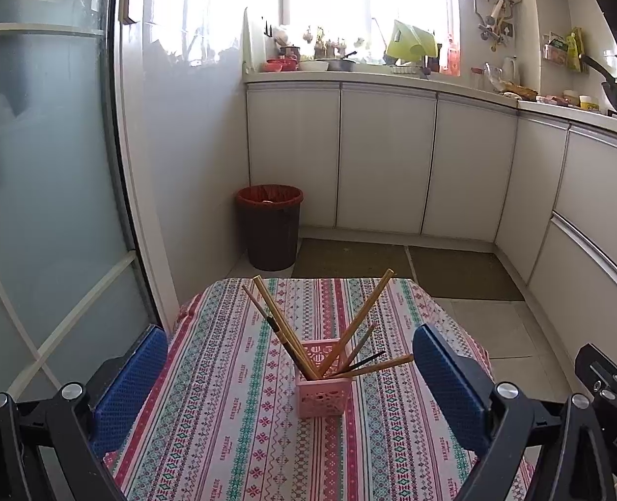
Question: distance camera the patterned cloth at (242, 453)
Options: 53.5 cm | 83.0 cm | 34.4 cm
Answer: 34.4 cm

Question: which is nearer, the small pink holder at (324, 396) or the spot at pixel (459, 25)
Options: the small pink holder at (324, 396) | the spot at pixel (459, 25)
Answer: the small pink holder at (324, 396)

Question: Give the range difference of the spot at pixel (348, 113) relative to the spot at pixel (228, 446).
Options: 47.9 cm | 131.9 cm | 79.5 cm | 218.8 cm
Answer: 79.5 cm

Question: Check: the spot at pixel (308, 487) nearer than 61 cm to camera?
Options: No | Yes
Answer: Yes

Question: distance from camera to the spot at pixel (512, 139)?
Options: 164.4 cm | 44.6 cm | 106.4 cm | 68.9 cm
Answer: 106.4 cm

Question: i need the depth for the spot at pixel (357, 6)
Options: 137.3 cm | 273.9 cm
Answer: 137.3 cm

